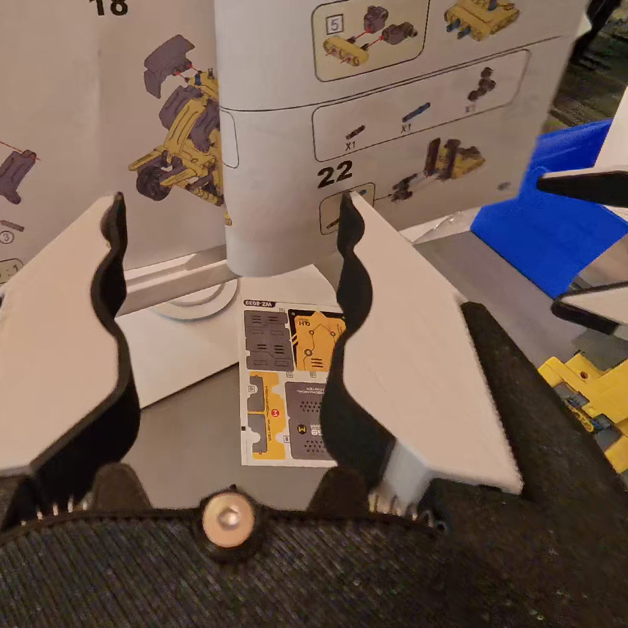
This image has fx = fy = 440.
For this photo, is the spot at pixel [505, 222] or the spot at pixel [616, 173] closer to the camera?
The spot at pixel [616, 173].
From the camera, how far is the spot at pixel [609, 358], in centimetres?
~32.5 centimeters.
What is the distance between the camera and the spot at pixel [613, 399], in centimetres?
~32.2 centimeters.
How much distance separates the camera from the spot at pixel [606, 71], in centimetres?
~357.8 centimeters.
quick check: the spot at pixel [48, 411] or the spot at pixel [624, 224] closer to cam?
The spot at pixel [48, 411].
